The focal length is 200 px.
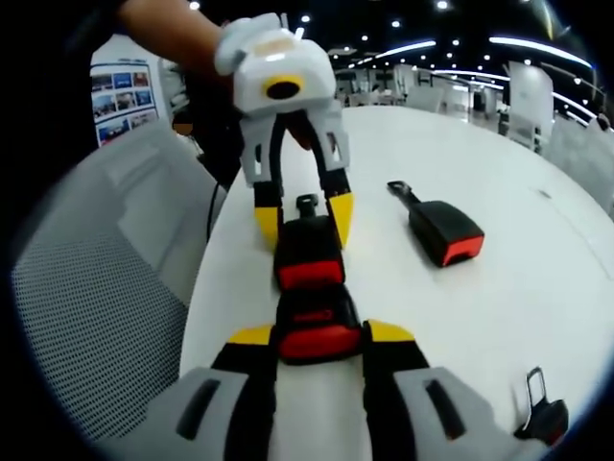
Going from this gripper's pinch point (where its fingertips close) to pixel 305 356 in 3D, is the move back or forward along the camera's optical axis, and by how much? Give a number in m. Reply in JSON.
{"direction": "back", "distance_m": 0.025}

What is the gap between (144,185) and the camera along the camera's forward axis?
175 mm

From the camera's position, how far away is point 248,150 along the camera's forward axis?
0.16 m

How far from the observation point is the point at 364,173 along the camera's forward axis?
305mm

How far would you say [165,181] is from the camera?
0.21 meters

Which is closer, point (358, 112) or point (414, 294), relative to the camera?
point (414, 294)

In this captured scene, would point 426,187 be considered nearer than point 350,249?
No

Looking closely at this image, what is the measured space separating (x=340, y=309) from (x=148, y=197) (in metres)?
0.24

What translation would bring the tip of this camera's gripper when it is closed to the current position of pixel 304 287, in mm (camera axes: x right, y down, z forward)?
(-10, -26, 9)

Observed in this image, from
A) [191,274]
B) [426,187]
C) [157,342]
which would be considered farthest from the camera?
[426,187]

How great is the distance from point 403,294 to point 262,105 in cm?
16.3

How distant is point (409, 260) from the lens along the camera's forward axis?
0.16 meters

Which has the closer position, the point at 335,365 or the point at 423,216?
the point at 335,365

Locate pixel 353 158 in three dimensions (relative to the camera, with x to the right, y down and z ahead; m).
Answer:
(0.076, -0.146, 0.365)

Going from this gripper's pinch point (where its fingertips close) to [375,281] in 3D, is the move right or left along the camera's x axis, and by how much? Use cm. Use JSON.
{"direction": "right", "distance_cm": 4.4}

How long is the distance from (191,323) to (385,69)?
6900mm

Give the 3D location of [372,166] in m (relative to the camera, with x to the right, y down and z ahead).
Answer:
(0.101, -0.118, 0.324)

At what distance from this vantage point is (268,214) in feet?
0.56

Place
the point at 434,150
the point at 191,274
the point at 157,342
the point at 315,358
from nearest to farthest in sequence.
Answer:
the point at 315,358 → the point at 157,342 → the point at 191,274 → the point at 434,150

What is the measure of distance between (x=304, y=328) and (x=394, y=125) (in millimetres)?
775

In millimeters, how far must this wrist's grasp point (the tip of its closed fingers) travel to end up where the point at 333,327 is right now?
28

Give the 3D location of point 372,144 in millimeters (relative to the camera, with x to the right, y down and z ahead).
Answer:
(140, -216, 435)

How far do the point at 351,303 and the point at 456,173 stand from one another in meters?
0.32

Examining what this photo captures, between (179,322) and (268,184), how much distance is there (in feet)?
0.55

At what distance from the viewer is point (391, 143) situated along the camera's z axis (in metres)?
0.43

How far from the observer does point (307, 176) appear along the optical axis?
1.067ft

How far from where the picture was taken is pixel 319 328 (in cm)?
10.1
